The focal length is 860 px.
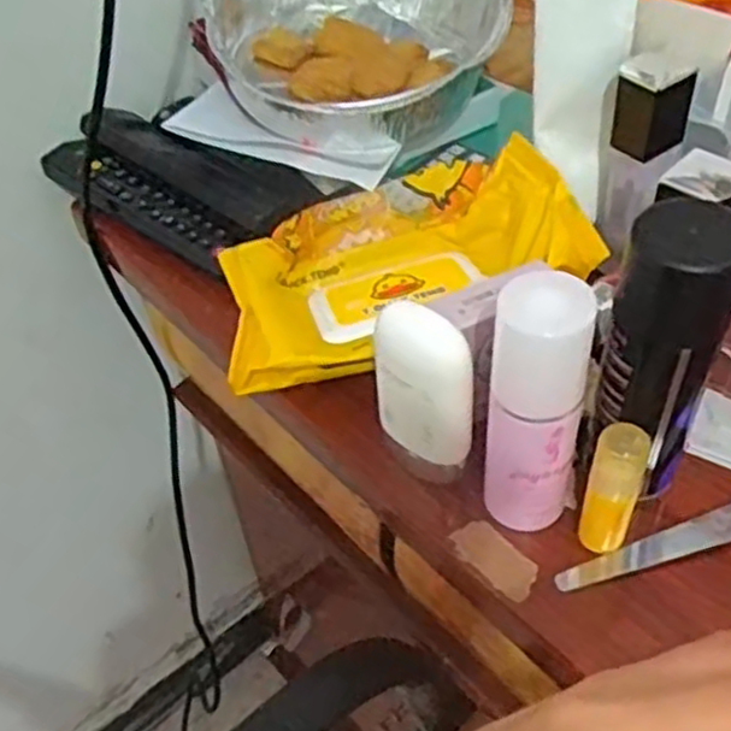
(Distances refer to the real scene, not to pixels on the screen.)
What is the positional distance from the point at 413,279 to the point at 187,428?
0.46 metres

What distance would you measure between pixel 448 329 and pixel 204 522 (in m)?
0.69

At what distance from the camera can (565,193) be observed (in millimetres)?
485

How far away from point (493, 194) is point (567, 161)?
0.146 feet

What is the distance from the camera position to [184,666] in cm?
107.3

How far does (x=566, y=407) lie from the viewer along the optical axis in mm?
338

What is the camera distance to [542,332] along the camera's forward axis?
1.047 feet

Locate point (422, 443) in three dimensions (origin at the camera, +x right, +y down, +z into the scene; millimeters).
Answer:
(26, 37, 393)

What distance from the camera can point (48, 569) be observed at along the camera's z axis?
92.0 cm

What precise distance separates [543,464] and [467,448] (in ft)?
0.15

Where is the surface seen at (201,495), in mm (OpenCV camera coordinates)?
(-183, 149, 953)

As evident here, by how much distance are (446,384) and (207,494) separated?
65.1cm

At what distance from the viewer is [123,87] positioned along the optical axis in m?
0.60

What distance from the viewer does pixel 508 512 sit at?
387mm

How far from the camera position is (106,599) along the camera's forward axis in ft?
3.10

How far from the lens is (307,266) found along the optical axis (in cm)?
50.6

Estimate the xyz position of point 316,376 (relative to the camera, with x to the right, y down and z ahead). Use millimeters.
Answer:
(-26, 7, 455)

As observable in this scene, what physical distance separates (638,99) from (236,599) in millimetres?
826
